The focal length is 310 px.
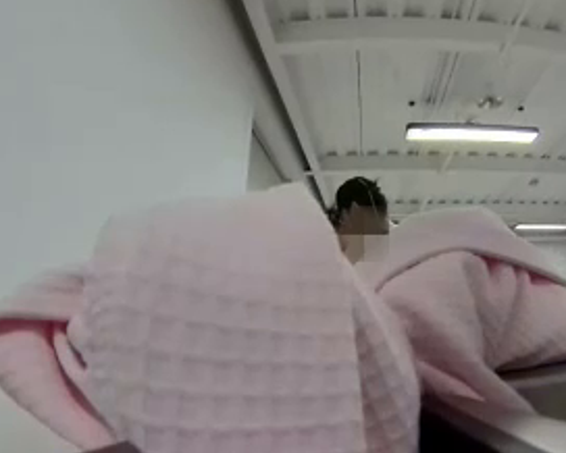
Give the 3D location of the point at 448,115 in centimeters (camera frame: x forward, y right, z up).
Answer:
(245.0, 141.2, 100.8)

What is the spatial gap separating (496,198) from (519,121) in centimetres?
137.0

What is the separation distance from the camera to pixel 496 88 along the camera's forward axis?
79.13 inches

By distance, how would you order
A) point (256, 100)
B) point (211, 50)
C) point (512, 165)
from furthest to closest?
point (512, 165) → point (256, 100) → point (211, 50)

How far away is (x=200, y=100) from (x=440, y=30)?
1.380 metres

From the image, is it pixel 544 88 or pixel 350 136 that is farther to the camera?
pixel 350 136

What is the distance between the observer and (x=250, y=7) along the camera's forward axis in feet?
4.845

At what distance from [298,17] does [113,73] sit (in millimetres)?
1313

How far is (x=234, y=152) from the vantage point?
5.589 ft

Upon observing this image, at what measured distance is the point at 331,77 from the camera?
2225 millimetres

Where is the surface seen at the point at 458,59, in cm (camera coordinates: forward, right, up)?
(184.1, 116.7, 119.2)

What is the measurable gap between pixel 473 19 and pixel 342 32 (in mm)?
798

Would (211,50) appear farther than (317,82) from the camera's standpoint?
No

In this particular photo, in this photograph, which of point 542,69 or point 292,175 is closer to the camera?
point 542,69

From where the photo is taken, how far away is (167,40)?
1081 mm

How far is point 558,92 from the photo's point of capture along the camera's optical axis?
73.08 inches

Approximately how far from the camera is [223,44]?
150.1 centimetres

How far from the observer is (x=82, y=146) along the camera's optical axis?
78.4cm

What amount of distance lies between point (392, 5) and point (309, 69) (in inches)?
30.02

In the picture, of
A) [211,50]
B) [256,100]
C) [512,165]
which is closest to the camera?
[211,50]

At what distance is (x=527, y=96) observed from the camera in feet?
6.578

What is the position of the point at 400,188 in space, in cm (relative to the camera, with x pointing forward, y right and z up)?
(346.6, 135.3, 46.7)

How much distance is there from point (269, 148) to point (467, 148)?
2.003m
